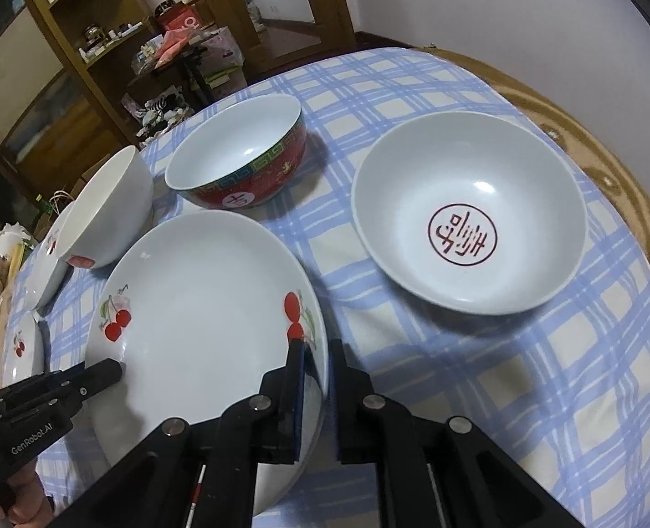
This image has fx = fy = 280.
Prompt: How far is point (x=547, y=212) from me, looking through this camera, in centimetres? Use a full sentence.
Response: From the viewpoint of this photo, point (x=547, y=212) is 11.1cm away.

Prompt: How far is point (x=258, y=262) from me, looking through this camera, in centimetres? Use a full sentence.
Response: From the viewpoint of this photo, point (x=258, y=262) is 14.9cm away.

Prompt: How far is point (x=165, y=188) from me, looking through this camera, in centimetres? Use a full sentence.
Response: From the viewpoint of this photo, point (x=165, y=188) is 26.4cm away.

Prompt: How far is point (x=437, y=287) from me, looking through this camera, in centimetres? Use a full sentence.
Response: From the viewpoint of this photo, point (x=437, y=287) is 13.7cm away.

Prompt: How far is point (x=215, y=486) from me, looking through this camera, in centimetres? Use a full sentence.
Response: From the viewpoint of this photo, point (x=215, y=486) is 4.3cm away.

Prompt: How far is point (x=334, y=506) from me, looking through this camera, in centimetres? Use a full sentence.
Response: From the viewpoint of this photo, point (x=334, y=506) is 10.0cm away.

